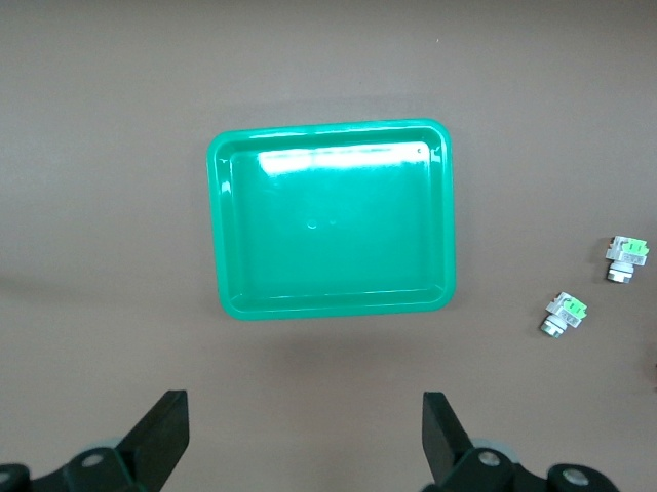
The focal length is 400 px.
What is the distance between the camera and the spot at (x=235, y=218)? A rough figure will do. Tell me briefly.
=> The spot at (x=235, y=218) sits about 58cm away.
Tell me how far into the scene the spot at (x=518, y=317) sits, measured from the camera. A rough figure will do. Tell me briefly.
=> 58cm, roughly.
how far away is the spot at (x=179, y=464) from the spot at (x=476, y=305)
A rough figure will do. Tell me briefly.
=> I get 52cm.
